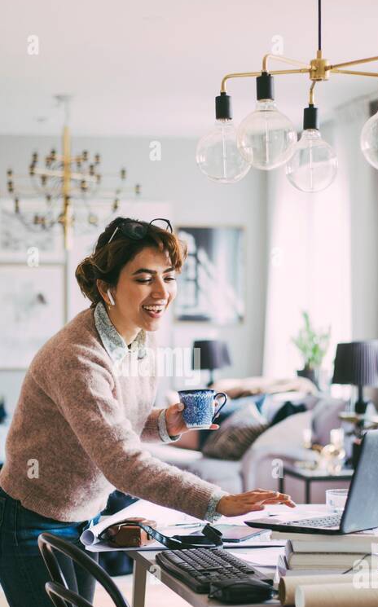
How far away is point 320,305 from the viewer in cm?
814

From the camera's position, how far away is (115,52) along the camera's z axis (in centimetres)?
616

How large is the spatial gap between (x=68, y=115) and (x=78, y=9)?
278 cm

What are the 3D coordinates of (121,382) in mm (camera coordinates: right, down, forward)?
(-152, 179, 2498)

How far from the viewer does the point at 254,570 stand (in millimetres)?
2048

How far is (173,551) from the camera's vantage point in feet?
7.37

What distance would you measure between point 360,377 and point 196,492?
401 centimetres

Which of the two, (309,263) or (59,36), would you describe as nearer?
(59,36)

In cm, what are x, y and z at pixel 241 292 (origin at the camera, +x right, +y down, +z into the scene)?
(43, -8, 924)

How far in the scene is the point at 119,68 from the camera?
6563 millimetres

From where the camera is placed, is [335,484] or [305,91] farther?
[305,91]

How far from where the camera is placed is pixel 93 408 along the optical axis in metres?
2.24

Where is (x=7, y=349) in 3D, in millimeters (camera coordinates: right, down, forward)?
(-1439, 367, 8752)

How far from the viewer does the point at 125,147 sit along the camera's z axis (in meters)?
9.06

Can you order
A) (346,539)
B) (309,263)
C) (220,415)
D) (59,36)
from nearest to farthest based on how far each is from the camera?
(346,539) < (59,36) < (220,415) < (309,263)

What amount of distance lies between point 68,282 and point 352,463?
3.41m

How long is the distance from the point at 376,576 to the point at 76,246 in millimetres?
7128

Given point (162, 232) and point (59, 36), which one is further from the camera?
point (59, 36)

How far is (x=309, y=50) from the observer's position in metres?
6.15

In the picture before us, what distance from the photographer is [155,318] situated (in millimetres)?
2451

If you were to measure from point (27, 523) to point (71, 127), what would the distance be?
21.5 feet

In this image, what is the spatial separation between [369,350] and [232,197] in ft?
11.3

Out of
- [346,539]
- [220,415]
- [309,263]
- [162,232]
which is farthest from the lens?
[309,263]
